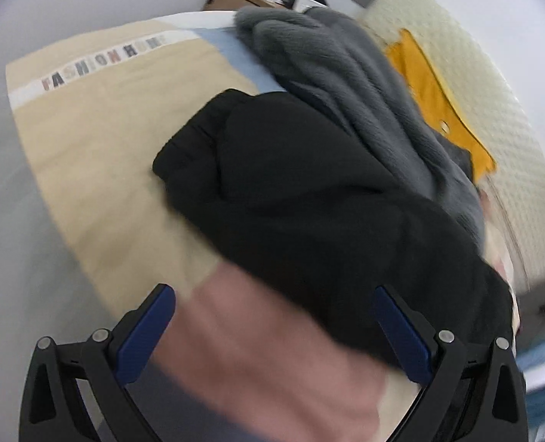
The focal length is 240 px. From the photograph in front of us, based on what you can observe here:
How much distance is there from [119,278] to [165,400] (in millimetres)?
67

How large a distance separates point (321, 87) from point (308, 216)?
0.19 m

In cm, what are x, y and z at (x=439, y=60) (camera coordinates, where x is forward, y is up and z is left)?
(55.8, 59.8, -62.7)

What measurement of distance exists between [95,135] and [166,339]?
0.14 metres

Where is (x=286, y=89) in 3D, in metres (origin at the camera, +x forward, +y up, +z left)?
(0.260, 0.163, -0.017)

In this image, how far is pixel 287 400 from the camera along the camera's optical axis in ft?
0.36

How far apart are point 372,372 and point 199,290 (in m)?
0.15

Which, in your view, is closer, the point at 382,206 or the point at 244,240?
the point at 244,240

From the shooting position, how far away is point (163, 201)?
13.1 cm

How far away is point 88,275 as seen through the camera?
91 mm

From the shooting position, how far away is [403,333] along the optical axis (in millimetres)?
76

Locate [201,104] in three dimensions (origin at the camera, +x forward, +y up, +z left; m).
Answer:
(0.180, 0.100, 0.061)

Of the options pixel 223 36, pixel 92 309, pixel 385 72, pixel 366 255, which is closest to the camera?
pixel 92 309

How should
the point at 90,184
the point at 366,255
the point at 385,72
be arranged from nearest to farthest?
the point at 90,184
the point at 366,255
the point at 385,72

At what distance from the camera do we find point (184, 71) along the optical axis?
7.34 inches

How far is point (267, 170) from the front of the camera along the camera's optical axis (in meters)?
0.13

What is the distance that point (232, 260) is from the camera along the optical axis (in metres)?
0.14

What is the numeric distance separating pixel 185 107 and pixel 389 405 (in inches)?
12.10

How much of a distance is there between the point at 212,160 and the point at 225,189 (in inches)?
0.79

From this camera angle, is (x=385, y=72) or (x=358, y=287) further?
(x=385, y=72)

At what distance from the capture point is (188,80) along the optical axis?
0.18m

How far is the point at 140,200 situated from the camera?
123 mm

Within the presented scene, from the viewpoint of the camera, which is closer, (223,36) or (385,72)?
(223,36)
